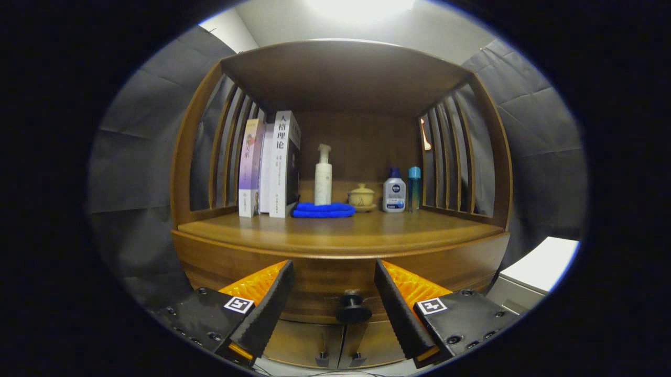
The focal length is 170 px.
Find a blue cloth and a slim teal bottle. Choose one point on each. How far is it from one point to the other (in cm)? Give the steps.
Blue cloth: at (336, 210), depth: about 36.3 cm
Slim teal bottle: at (413, 172), depth: about 43.7 cm
Offset in the image plane: about 23.5 cm
Depth offset = 43.7 - 36.3 = 7.4 cm
Straight-line distance = sqrt(offset in the image plane^2 + depth offset^2) = sqrt(23.5^2 + 7.4^2) = 24.6 cm
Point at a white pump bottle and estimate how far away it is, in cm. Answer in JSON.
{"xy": [322, 169], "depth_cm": 41.6}
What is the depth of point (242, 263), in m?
0.162
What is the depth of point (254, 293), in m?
0.083
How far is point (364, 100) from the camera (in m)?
0.425
